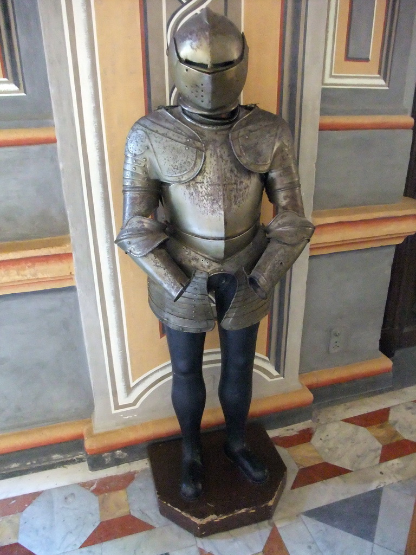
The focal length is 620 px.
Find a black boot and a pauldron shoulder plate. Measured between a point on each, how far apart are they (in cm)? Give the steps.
Black boot: pixel (191, 478), depth ≈ 241.1 cm
Pauldron shoulder plate: pixel (166, 147), depth ≈ 203.2 cm
Gap in the image plane ≈ 121.8 cm
Depth gap = 241.1 - 203.2 = 37.9 cm
Straight-line distance = sqrt(gap in the image plane^2 + depth gap^2) = sqrt(121.8^2 + 37.9^2) = 127.6 cm
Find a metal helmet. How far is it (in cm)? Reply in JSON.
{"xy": [208, 63], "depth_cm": 191.7}
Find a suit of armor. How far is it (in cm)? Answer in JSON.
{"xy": [212, 231], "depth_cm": 209.5}
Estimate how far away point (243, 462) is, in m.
2.488
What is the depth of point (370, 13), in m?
2.521
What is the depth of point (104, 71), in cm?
221.2
